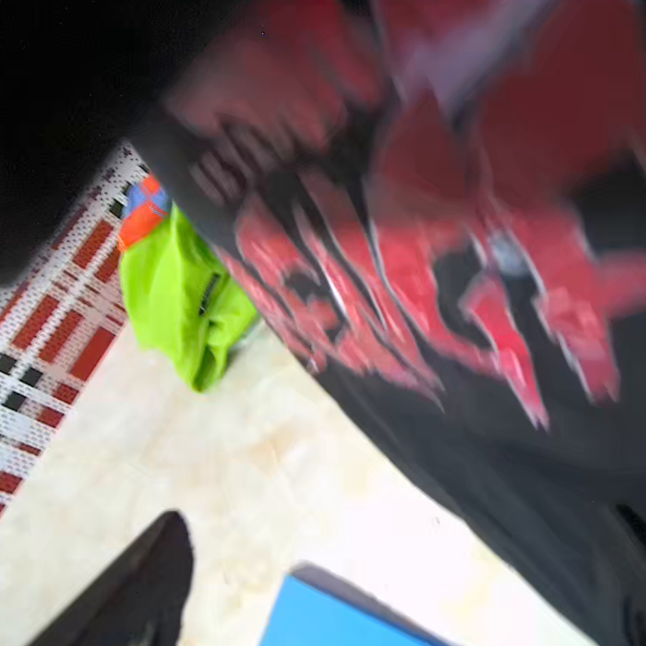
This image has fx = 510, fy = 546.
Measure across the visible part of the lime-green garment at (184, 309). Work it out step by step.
True span ≈ 15.3 cm
Opposite edges: (133, 244), (227, 363)
Apparent span = sqrt((227 - 133)^2 + (363 - 244)^2) = 152 px
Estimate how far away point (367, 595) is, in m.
0.294
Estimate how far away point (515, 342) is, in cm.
10.2
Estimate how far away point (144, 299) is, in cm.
50.6
